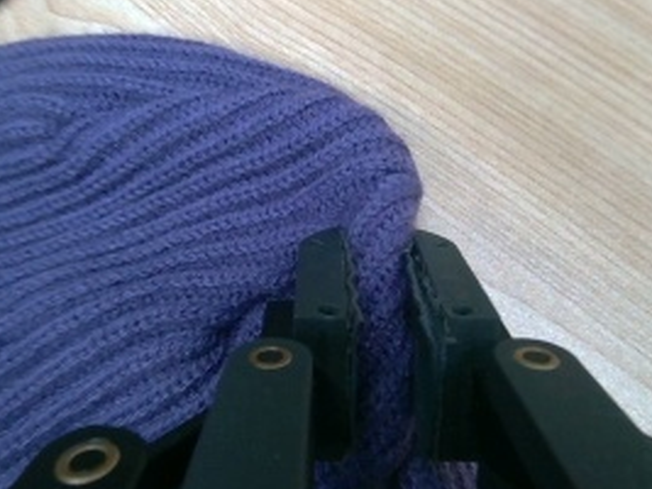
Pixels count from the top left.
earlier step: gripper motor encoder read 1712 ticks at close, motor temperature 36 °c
Query: Who's closer to the camera, the spot at (450, 350) or the spot at (179, 387)?
Result: the spot at (450, 350)
Query: Tell me how far it is between the hat located at (79, 228) and the spot at (113, 468).
Result: about 2.7 inches
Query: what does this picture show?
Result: a dark gripper is pinching the edge of a purple ribbed knit item on a light wood-grain surface.
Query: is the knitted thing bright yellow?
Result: no, it's purple
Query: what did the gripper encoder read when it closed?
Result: it read 1712 ticks.
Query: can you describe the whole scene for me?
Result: a purple ribbed knit item, maybe a beanie, lies on a pale wood-grain surface and fills much of the left side. the gripper's two dark jaws come in from the bottom and have a fold of the knit between them. the rest of the surface in view looks clear.
